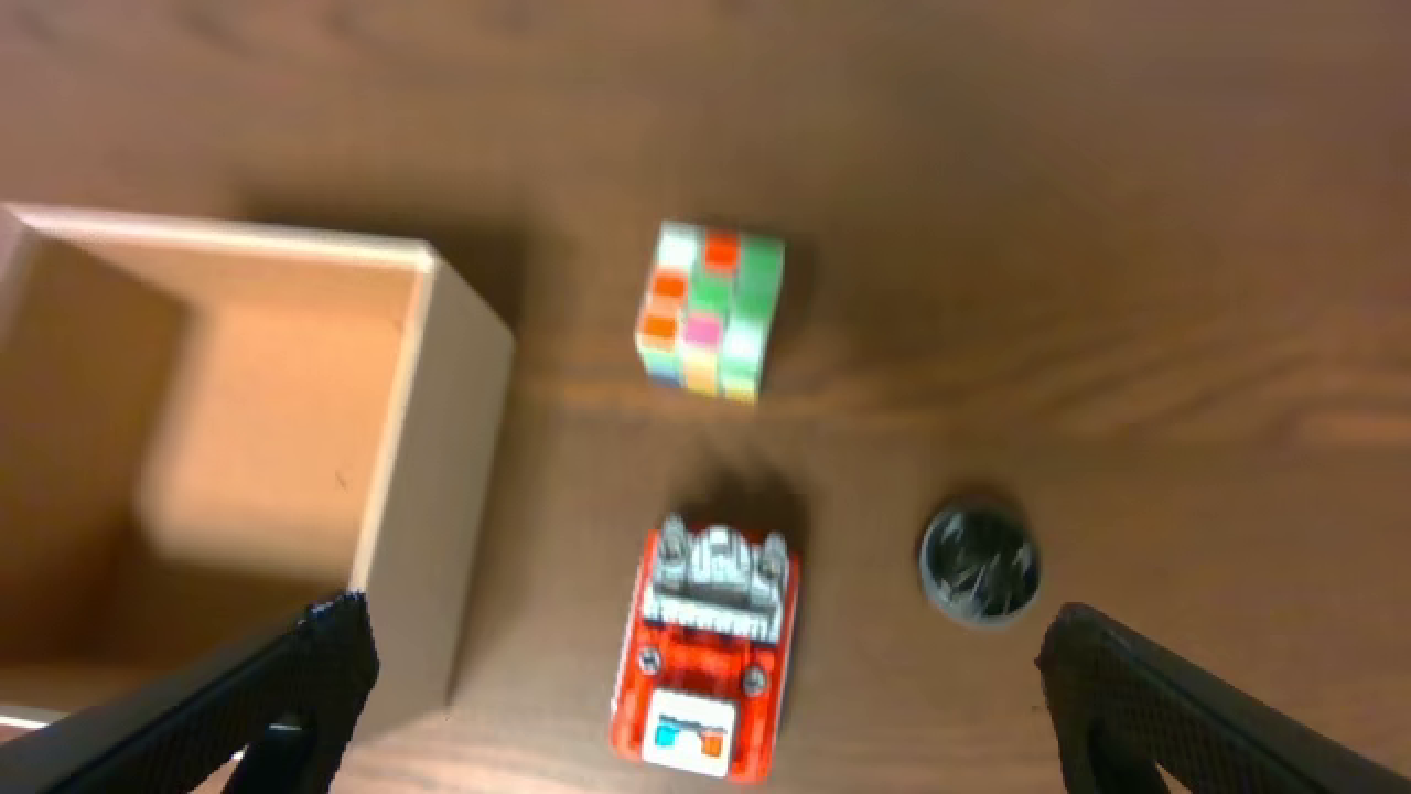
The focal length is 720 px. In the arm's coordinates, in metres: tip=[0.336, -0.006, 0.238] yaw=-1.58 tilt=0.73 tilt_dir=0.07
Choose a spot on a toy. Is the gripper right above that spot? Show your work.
Toy: at (702, 671)
Where the gripper would land: (731, 628)
Gap right in the picture ≈ -0.011 m
Gap up in the picture ≈ -0.016 m
Picture right, in the arm's axes = (cos(yaw), sin(yaw)) = (cos(-1.58), sin(-1.58)) = (-0.009, -1.000)
Picture up, in the arm's axes = (-sin(yaw), cos(yaw)) = (1.000, -0.009)
Move = gap right · picture right + gap up · picture up = -0.011 · (-0.009, -1.000) + (-0.016) · (1.000, -0.009) = (-0.016, 0.011) m
Target = tip + move = (0.336, -0.006) + (-0.016, 0.011) = (0.320, 0.005) m
Length of the move = √((-0.016)² + 0.011²) = 0.019 m
Lined up (within 0.02 m)? 0.019 < 0.02, so yes
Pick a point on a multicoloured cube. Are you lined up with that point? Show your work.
Multicoloured cube: at (717, 272)
Where the gripper would land: (731, 628)
Gap right in the picture ≈ -0.006 m
Gap up in the picture ≈ 0.148 m
Picture right, in the arm's axes = (cos(yaw), sin(yaw)) = (cos(-1.58), sin(-1.58)) = (-0.009, -1.000)
Picture up, in the arm's axes = (-sin(yaw), cos(yaw)) = (1.000, -0.009)
Move = gap right · picture right + gap up · picture up = -0.006 · (-0.009, -1.000) + 0.148 · (1.000, -0.009) = (0.148, 0.005) m
Target = tip + move = (0.336, -0.006) + (0.148, 0.005) = (0.484, -0.001) m
Length of the move = √(0.148² + 0.005²) = 0.148 m
Lined up (within 0.02 m)? 0.148 ≥ 0.02, so no
